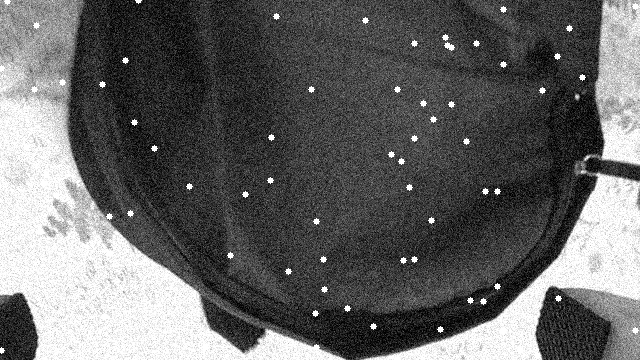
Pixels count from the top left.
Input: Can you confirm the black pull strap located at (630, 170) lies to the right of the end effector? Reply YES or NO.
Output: YES
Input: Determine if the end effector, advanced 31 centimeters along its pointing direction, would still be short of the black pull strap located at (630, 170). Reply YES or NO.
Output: NO
